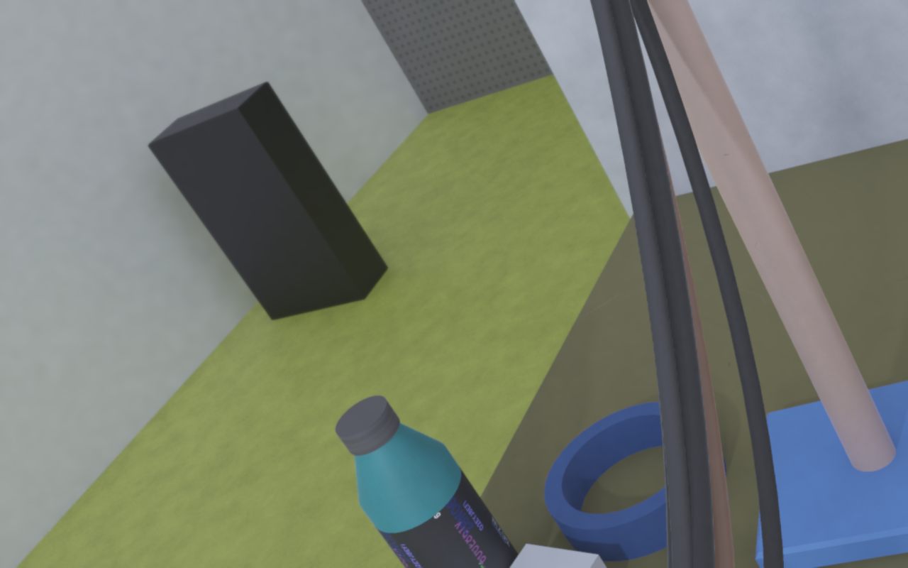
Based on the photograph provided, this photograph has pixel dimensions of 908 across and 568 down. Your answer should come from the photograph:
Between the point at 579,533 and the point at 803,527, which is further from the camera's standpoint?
the point at 579,533

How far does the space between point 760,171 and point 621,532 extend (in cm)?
21.1

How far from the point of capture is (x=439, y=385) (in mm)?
2451

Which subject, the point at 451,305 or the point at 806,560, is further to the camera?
the point at 451,305

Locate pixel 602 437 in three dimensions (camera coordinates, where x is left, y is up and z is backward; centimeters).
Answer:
(-8.6, -8.8, -66.6)

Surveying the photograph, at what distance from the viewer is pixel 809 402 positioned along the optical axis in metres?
0.630

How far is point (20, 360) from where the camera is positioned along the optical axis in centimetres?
286.9

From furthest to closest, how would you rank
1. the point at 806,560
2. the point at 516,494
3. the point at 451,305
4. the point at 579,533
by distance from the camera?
the point at 451,305, the point at 516,494, the point at 579,533, the point at 806,560

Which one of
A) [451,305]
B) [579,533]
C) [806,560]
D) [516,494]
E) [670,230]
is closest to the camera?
[670,230]

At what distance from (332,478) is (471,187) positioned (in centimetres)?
121.8

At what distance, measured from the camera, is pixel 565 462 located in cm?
65.7

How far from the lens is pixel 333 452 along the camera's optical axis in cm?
244.9

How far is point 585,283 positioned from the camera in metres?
2.492

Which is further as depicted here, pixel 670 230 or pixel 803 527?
pixel 803 527

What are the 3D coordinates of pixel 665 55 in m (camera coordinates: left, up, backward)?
(-0.078, 0.085, -0.430)

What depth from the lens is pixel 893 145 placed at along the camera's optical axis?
80.9cm

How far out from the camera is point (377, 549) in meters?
2.070

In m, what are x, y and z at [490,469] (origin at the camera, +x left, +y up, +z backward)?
(-0.066, -0.336, -2.093)

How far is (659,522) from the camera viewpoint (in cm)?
58.8

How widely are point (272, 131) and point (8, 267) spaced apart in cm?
74.0

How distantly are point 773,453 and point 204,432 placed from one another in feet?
7.974

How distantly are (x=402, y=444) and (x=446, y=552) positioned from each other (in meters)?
0.060

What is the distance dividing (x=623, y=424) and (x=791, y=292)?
187 millimetres
